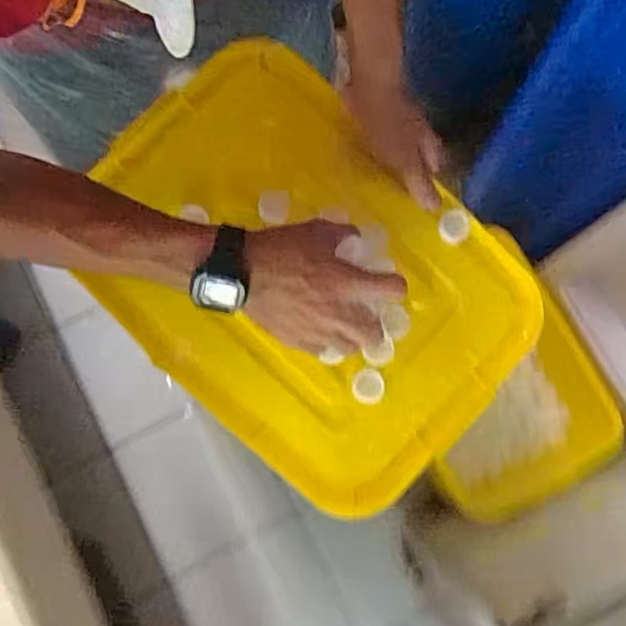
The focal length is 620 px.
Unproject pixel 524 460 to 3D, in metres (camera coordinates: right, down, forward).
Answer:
(0.353, 0.246, 1.038)

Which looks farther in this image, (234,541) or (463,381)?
(234,541)

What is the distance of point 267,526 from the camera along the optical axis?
54.30 inches

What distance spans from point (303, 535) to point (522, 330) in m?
0.970

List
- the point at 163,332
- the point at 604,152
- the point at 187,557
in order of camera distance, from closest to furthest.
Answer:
the point at 163,332 < the point at 604,152 < the point at 187,557

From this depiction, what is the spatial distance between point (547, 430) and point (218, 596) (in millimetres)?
767

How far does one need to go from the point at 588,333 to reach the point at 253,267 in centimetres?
69.2

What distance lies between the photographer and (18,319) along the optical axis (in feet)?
4.575

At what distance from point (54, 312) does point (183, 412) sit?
14.42 inches

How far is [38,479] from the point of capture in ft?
2.256

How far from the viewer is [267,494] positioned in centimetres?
141.2

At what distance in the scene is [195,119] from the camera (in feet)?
1.908

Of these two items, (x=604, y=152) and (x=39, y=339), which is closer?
(x=604, y=152)

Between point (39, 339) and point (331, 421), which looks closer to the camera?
point (331, 421)

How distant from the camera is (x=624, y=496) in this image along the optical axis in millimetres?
913

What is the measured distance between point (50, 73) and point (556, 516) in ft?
3.005

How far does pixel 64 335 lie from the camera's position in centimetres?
138.7

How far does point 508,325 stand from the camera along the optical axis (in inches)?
22.59

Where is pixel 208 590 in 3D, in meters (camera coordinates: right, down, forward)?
(-0.221, 0.585, 1.307)

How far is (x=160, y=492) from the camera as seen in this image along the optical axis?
1.353 meters

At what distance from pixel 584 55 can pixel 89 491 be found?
124.8cm

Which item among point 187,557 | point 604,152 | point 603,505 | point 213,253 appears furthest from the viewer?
point 187,557

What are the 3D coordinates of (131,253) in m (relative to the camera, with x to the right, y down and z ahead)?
(-0.137, -0.045, 0.469)
